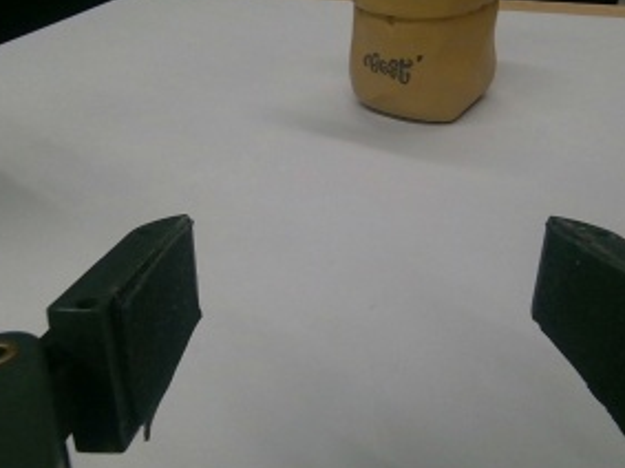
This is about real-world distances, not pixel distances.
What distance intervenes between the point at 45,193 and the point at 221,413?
19.3 cm

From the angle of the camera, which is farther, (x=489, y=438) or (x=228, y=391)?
(x=228, y=391)

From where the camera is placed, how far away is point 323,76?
0.345m

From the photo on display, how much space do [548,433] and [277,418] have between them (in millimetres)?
80

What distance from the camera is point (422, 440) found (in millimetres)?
138

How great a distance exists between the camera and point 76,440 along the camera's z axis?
7.3cm

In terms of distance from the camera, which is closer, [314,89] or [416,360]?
[416,360]

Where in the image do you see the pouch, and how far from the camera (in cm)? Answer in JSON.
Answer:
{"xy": [425, 40], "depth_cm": 23.8}

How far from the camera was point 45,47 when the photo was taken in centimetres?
49.8

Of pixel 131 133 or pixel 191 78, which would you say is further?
pixel 191 78

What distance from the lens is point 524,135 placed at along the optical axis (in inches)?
9.79

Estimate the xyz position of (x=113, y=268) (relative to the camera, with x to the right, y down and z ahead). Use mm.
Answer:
(-32, 6, 79)

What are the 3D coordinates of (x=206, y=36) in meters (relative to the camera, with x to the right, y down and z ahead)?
(-0.099, -0.185, 0.452)

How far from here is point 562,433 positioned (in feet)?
0.436

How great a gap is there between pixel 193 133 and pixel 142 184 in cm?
5.5

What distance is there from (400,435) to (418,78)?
18.2 centimetres

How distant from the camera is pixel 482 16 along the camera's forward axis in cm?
23.7

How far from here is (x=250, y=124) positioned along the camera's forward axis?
304 millimetres
